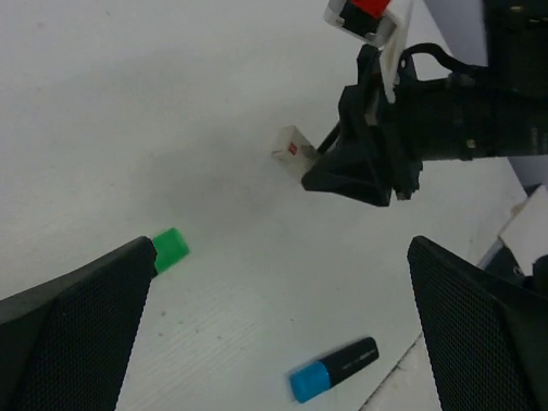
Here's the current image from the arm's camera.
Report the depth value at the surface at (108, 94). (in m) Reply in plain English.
0.368 m or so.
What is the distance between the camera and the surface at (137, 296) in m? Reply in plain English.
I'd say 0.140 m.
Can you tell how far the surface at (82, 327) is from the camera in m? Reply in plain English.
The surface at (82, 327) sits about 0.107 m away.
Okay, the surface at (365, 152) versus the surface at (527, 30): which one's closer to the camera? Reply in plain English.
The surface at (527, 30) is closest.
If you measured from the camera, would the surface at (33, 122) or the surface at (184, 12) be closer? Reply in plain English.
The surface at (33, 122).
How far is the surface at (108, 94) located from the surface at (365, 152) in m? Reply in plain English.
My estimate is 0.228 m.
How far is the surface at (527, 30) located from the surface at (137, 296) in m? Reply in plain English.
Roughly 0.203 m in a straight line.
